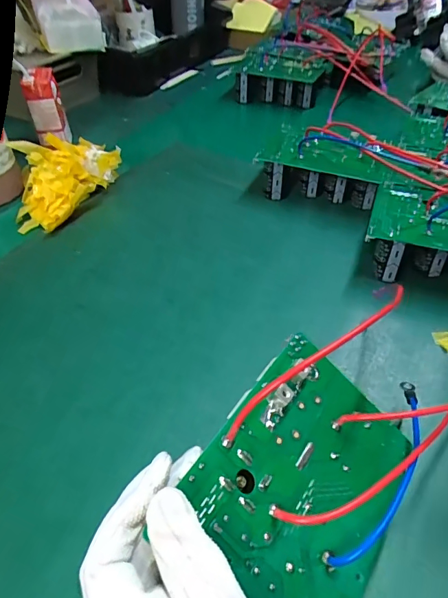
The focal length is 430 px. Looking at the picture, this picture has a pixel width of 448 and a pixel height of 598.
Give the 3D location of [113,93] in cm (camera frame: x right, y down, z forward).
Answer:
(-21.2, -39.4, 81.9)

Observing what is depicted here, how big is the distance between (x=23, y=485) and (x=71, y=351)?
0.119m

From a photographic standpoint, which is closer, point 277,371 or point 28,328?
point 277,371

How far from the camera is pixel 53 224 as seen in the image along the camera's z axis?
510 millimetres

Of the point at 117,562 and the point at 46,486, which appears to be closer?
the point at 117,562

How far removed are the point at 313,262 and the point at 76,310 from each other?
256 mm

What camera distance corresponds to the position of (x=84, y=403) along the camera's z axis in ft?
1.143

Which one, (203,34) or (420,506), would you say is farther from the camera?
(203,34)

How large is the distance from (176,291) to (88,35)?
515 millimetres

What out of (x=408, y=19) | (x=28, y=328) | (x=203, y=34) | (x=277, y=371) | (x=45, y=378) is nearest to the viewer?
(x=277, y=371)

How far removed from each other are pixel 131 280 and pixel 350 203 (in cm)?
29.4

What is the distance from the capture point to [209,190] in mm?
575

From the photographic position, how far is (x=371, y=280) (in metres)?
0.456

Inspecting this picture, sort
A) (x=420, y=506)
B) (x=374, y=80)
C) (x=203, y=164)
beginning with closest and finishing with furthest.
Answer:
1. (x=420, y=506)
2. (x=203, y=164)
3. (x=374, y=80)

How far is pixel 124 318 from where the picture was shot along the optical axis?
416 mm

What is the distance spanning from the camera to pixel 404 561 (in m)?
0.278

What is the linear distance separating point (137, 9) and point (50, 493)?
3.162ft

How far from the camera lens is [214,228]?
0.512 metres

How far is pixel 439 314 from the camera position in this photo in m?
0.424

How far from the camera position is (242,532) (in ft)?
0.692

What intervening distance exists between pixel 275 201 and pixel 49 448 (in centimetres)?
38.7

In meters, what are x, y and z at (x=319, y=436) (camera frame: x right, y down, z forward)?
(0.058, 0.083, 0.259)

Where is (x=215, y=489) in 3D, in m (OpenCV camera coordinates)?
(-0.004, 0.096, 0.215)
